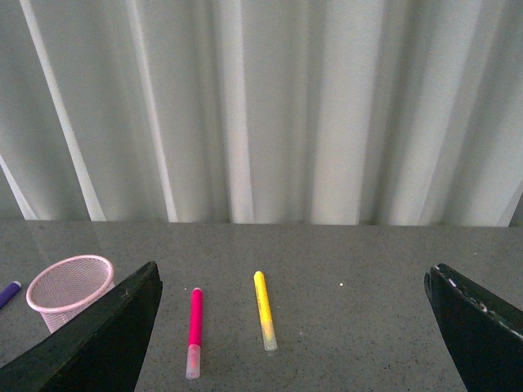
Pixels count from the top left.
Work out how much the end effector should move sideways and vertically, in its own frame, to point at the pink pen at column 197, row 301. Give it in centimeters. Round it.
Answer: 10 centimeters left; 29 centimeters down.
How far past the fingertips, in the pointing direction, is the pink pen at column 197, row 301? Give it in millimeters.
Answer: Approximately 250 millimeters.
